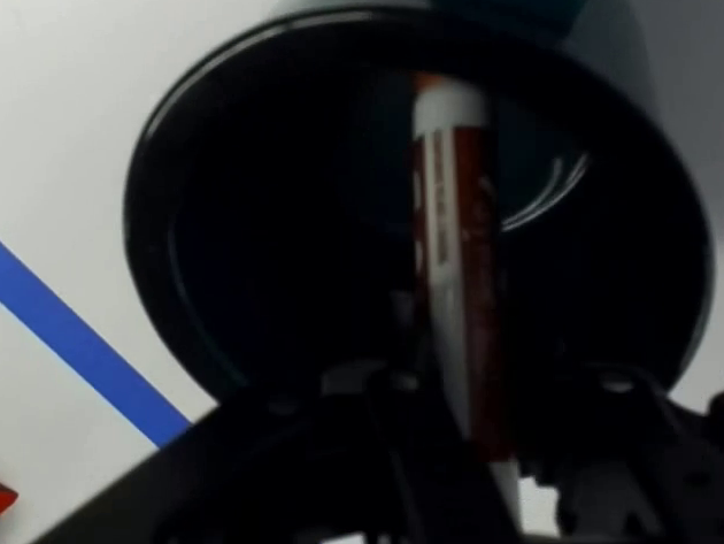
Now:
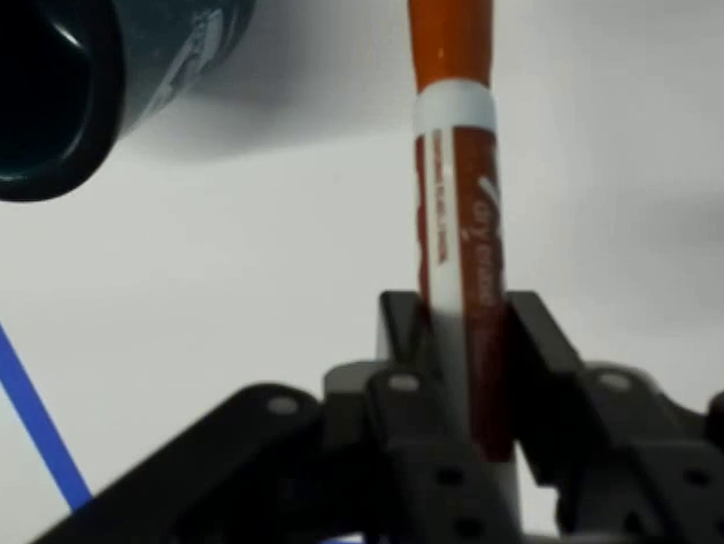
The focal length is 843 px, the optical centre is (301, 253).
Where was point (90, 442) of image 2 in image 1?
out of view
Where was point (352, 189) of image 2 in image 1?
out of view
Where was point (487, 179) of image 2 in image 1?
moved
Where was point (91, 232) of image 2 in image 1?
hidden
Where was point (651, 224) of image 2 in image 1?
out of view
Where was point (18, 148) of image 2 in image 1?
hidden
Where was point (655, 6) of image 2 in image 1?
out of view
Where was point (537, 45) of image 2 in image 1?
out of view
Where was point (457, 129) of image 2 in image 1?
moved
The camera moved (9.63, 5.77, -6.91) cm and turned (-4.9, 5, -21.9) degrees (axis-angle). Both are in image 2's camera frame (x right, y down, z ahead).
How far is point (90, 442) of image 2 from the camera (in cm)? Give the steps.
In image 1: out of view, so can't triangulate
Depth ≈ 46.1 cm
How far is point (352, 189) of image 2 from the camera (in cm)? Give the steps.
In image 1: out of view, so can't triangulate
Depth ≈ 31.8 cm
